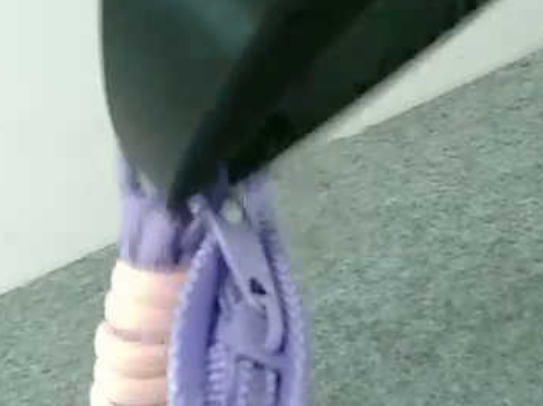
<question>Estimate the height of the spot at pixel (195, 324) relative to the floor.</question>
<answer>Its height is 0.204m.</answer>
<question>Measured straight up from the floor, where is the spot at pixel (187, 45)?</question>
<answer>It's 0.248m up.</answer>
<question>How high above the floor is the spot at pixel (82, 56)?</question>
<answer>It's 0.131m up.</answer>
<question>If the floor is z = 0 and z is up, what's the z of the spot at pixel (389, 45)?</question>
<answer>It's 0.229m up.</answer>
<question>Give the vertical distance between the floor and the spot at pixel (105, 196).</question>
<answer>It's 0.035m up.</answer>
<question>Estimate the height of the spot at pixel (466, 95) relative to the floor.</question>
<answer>Its height is 0.000m.</answer>
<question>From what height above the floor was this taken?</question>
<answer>It's 0.272m up.</answer>
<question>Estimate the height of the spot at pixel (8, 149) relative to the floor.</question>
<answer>It's 0.092m up.</answer>
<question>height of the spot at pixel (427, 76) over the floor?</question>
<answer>It's 0.020m up.</answer>
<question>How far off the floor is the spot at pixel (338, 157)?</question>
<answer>Its height is 0.000m.</answer>
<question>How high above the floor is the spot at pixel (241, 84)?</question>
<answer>Its height is 0.243m.</answer>
